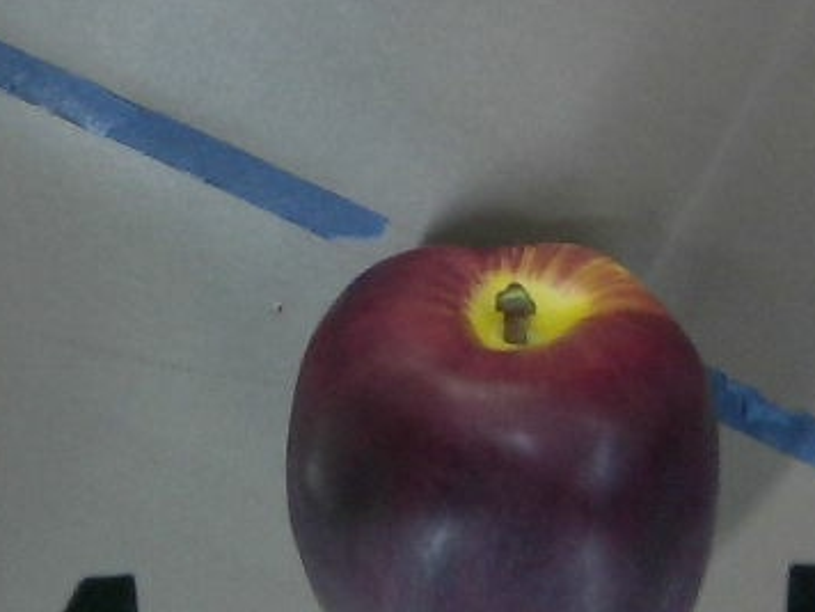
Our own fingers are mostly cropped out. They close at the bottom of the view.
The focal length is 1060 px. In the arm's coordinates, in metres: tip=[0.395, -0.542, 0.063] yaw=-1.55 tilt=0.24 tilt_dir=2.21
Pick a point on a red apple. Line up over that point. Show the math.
Red apple: pixel (502, 445)
Going straight down, the gripper lands at: (456, 594)
Error right in the picture ≈ 0.006 m
Error up in the picture ≈ 0.022 m
Picture right, in the arm's axes = (cos(yaw), sin(yaw)) = (cos(-1.55), sin(-1.55)) = (0.021, -1.000)
Picture up, in the arm's axes = (-sin(yaw), cos(yaw)) = (1.000, 0.021)
Move = error right × picture right + error up × picture up = 0.006 × (0.021, -1.000) + 0.022 × (1.000, 0.021) = (0.022, -0.006) m
New position = tip + move = (0.395, -0.542) + (0.022, -0.006) = (0.417, -0.548) m
Distance to move = √(0.022² + (-0.006)²) = 0.023 m
Lined up already (within 0.02 m)? 0.023 ≥ 0.02, so no
